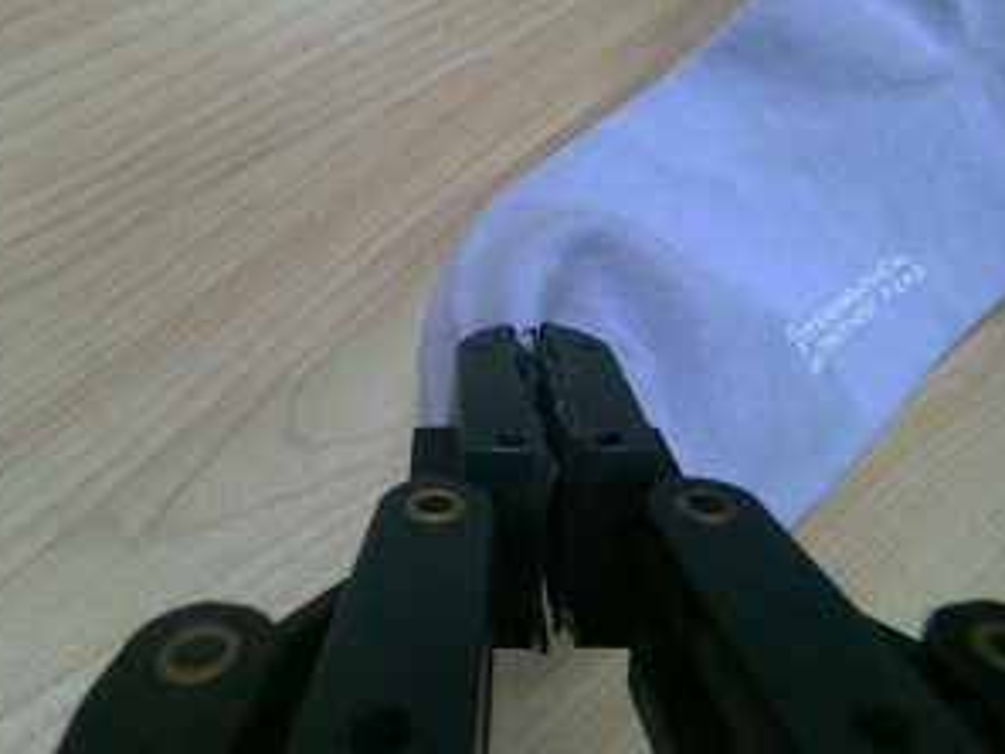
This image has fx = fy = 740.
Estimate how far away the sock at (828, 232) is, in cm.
16.3
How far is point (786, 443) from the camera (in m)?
0.13
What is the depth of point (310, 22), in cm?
17.8
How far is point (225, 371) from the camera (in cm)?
14.1
